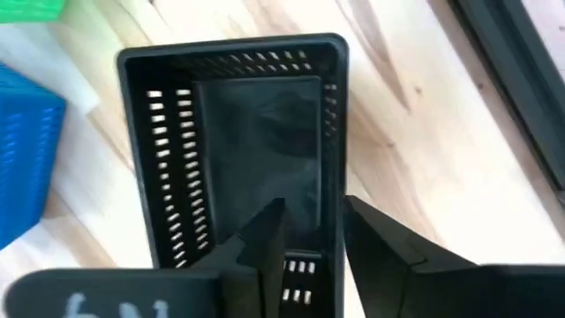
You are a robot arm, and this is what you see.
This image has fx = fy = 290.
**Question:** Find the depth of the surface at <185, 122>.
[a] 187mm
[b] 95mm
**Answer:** a

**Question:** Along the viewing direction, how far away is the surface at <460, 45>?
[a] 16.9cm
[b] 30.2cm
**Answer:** a

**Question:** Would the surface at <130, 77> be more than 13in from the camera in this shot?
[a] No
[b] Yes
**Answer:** a

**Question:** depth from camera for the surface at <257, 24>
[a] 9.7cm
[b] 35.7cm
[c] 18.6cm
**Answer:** c

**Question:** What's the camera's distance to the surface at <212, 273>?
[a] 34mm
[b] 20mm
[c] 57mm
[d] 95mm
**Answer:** a

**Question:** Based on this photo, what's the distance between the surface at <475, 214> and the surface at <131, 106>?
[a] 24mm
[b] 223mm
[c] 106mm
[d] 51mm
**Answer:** b

